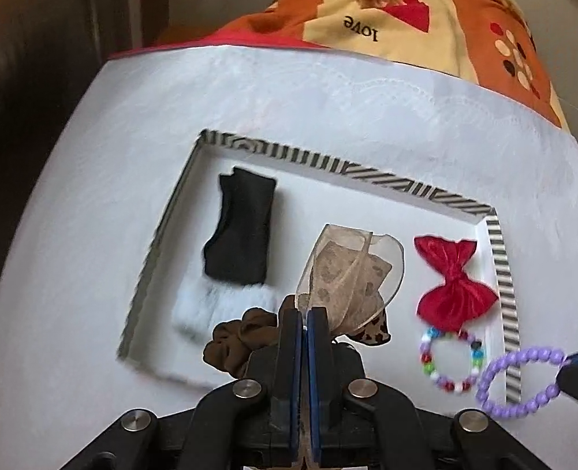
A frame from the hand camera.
### Distance of the striped-rim white tray at column 502, row 267 from camera < 70 cm? Yes or no?
Yes

### The spot at pixel column 469, row 28 is less than 23 cm from camera, true? Yes or no?
No

### Give the depth of the patterned blanket at column 421, row 7 relative to the camera. In centimetres, please.
43.3 cm

### How much distance separates the camera from the red bow at column 453, row 284? In centimetres, please.
31.3 cm

### Checking: how far is the patterned blanket at column 421, row 7 from the red bow at column 453, row 284? In centimetres, please.
41.5 cm

### How far is the spot at pixel column 373, row 100 from me, looking through this camera? In centimetres, please.
39.9 cm

### From where the camera stands, is the spot at pixel column 386, row 126 or the spot at pixel column 122, row 156 closer?
The spot at pixel column 122, row 156

### Depth of the spot at pixel column 257, row 147 from the viewer? In centimetres, please.
34.2 cm

